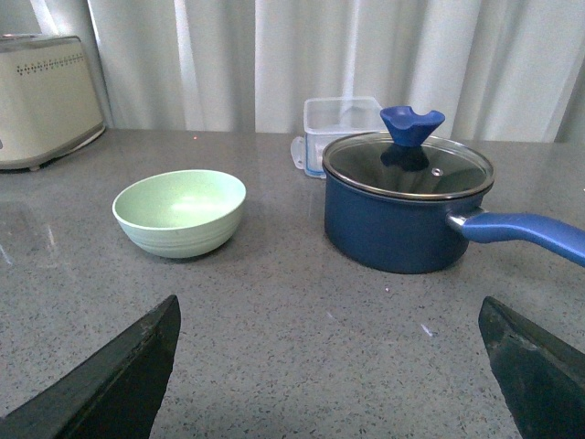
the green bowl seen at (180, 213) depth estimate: 43 cm.
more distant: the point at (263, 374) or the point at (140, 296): The point at (140, 296).
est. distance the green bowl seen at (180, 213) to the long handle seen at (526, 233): 35 cm.
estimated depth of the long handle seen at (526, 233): 26 cm.
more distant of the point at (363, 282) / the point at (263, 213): The point at (263, 213).
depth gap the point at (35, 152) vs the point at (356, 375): 31 cm.
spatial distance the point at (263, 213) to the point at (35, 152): 40 cm.
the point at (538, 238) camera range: 25 cm.
